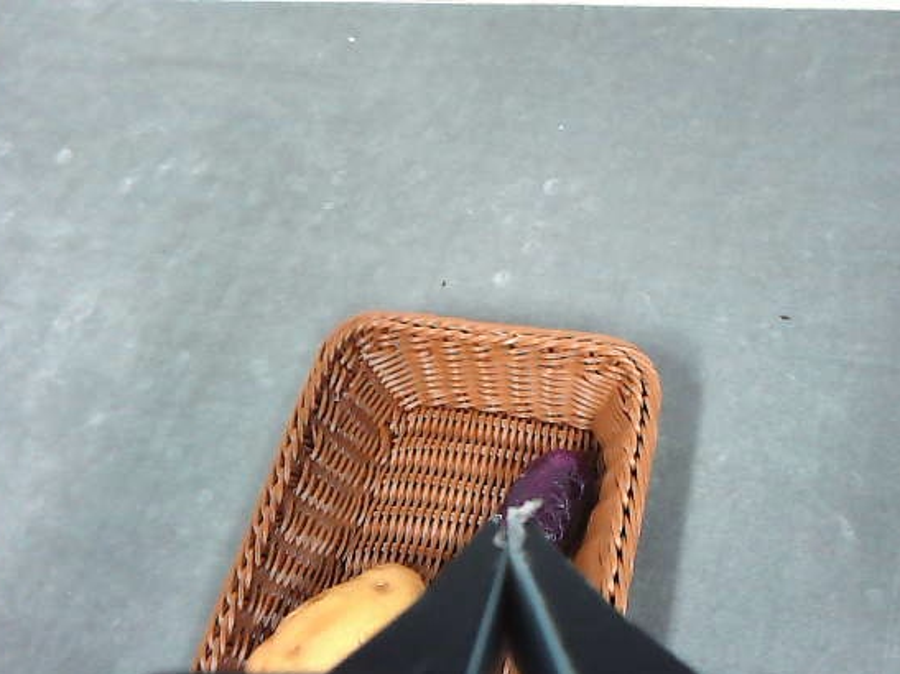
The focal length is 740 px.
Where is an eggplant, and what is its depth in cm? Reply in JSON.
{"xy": [548, 489], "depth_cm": 38.5}
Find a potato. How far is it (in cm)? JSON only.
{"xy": [334, 622], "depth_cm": 34.7}
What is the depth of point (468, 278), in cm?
51.2
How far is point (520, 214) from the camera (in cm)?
52.9
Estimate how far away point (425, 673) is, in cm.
7.9
